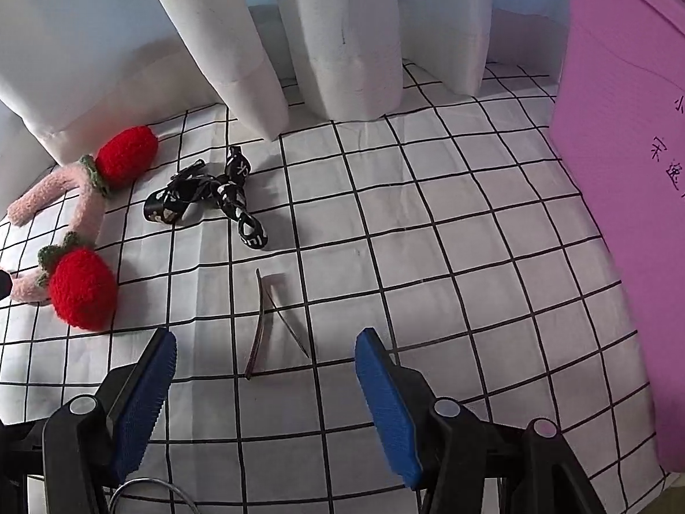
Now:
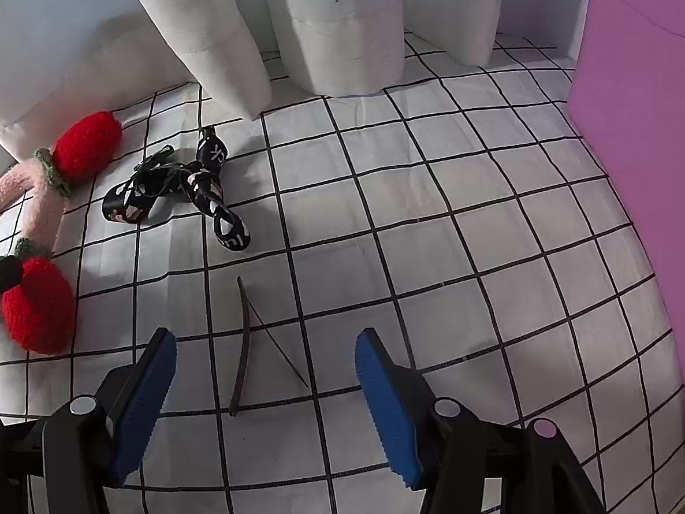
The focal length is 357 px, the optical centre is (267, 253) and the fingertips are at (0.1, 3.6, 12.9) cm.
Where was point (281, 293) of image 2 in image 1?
[291, 284]
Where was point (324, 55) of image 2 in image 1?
[333, 87]
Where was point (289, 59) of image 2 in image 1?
[305, 88]
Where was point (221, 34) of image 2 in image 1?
[248, 69]
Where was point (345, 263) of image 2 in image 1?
[343, 261]
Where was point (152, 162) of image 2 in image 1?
[186, 173]
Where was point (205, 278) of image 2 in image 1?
[229, 270]
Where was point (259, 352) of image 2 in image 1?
[271, 330]
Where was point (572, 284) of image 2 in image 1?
[537, 286]
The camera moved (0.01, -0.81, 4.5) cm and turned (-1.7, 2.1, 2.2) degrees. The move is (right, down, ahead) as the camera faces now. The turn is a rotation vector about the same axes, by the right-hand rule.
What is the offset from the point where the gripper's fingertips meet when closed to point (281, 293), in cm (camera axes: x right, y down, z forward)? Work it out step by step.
Match in image 1: (291, 284)
Lens distortion: small
Without the rotation = (291, 284) rotated by (1.7, -2.1, -2.2) degrees = (279, 273)
Disparity in y = 273 - 293 = -20 px
Pixels from centre = 273 - 253 = 20 px
Depth = (focal length * move down - pixels from centre * move ahead) / disparity = (357 * (-0.81) - 20 * 4.5) / (-20) = (-289.17 - 90) / (-20) = -379.17 / (-20) = 19.0 cm
Right of the camera = (x - centre x) * depth / focal length = (281 - 267) * 19.0 / 357 = 0.7 cm
Down from the camera = (y - centre y) * depth / focal length = (293 - 253) * 19.0 / 357 = 2.1 cm
From the fingertips = (right, down, depth) - fingertips = (0.7, 2.1, 19.0) - (0.1, 3.6, 12.9) = (0.6, -1.5, 6.1) cm
Would closing now pinch that exact spot? no
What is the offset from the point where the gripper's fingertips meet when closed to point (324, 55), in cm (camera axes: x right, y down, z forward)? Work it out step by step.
Match in image 1: (333, 87)
Lens distortion: too large to triangulate
Depth: about 20.2 cm
Right of the camera: about 3.7 cm
Down from the camera: about -12.8 cm
From the fingertips = (right, down, depth) - fingertips = (3.7, -12.8, 20.2) - (0.1, 3.6, 12.9) = (3.6, -16.4, 7.3) cm
Would closing now pinch that exact spot? no
